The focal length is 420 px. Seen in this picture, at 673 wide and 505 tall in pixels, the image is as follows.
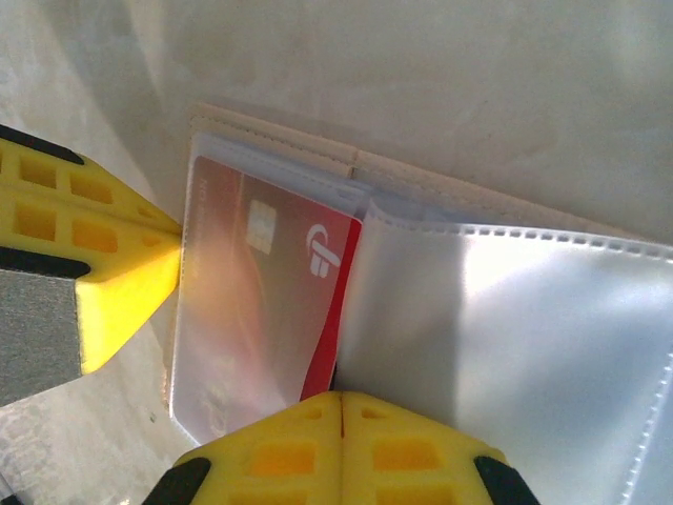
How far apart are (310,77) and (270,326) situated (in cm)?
5.8

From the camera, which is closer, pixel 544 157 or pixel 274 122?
pixel 544 157

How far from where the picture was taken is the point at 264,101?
0.101 m

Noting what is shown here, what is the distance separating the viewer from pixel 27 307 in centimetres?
8.2

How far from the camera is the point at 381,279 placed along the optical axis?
0.267 ft

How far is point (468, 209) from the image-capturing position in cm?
7.6

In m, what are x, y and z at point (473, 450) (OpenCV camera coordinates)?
(0.022, 0.031, 0.065)

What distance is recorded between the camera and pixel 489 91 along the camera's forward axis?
0.231ft

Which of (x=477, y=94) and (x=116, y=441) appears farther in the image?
(x=116, y=441)

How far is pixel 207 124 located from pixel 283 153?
30 millimetres

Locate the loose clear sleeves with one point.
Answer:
[505, 337]

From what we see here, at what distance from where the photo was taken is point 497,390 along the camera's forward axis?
75 mm

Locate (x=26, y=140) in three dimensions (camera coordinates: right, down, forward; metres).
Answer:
(-0.080, -0.030, 0.105)

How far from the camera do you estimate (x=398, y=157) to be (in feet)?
0.271

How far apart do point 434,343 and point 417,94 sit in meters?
0.047

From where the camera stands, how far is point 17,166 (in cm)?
9.7

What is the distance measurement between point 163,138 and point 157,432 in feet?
0.390

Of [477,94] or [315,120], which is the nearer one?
[477,94]
